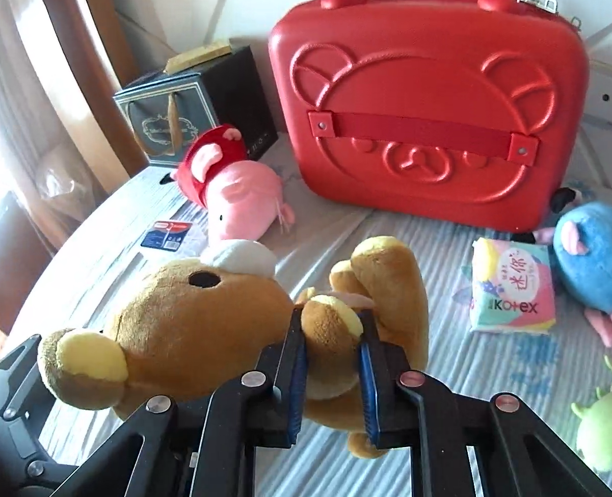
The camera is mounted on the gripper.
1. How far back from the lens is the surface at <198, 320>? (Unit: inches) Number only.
4.4
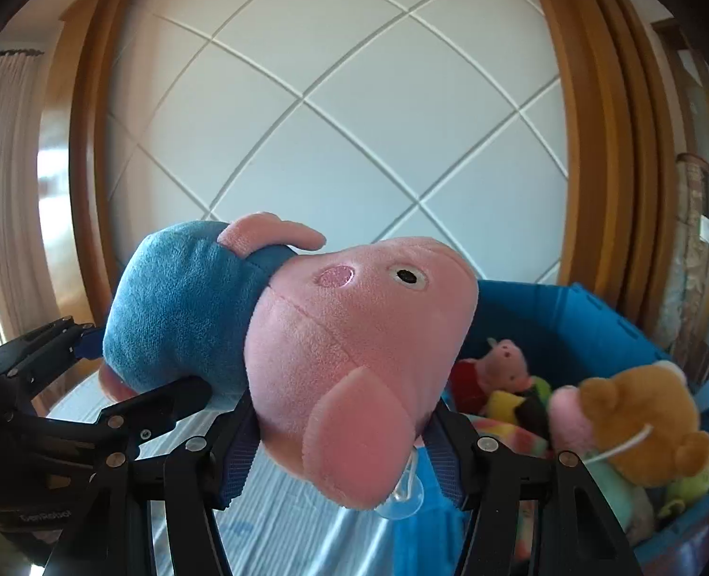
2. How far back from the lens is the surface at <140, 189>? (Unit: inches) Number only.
27.5
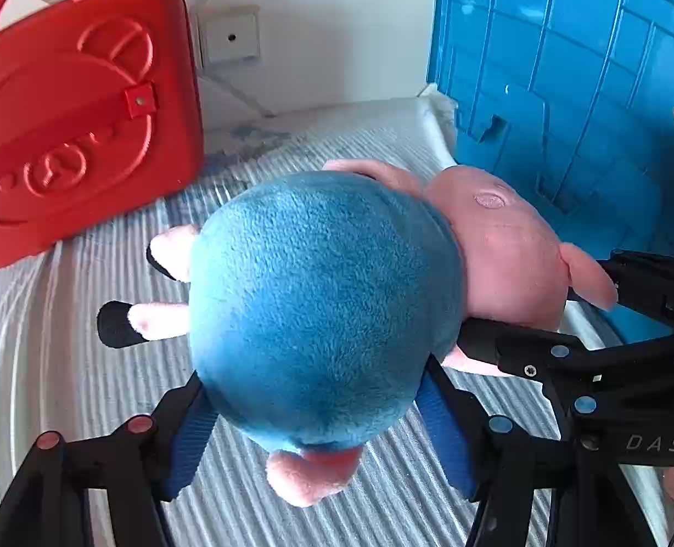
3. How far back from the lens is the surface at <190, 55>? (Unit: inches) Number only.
9.6
